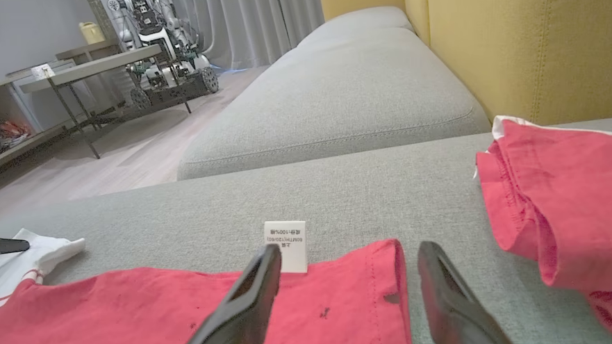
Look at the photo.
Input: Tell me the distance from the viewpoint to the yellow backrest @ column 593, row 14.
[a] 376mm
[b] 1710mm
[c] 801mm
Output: a
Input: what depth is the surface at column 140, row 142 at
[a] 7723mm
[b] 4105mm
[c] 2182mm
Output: c
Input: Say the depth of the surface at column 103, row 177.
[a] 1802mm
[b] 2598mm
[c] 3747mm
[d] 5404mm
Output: a
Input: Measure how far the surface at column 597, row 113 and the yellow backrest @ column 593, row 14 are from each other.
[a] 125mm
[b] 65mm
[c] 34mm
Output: a
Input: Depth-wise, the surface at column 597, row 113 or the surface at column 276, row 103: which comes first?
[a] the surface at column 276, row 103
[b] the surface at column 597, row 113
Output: b
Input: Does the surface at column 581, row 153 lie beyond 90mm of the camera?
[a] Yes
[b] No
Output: a
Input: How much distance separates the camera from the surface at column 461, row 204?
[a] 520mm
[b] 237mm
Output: b
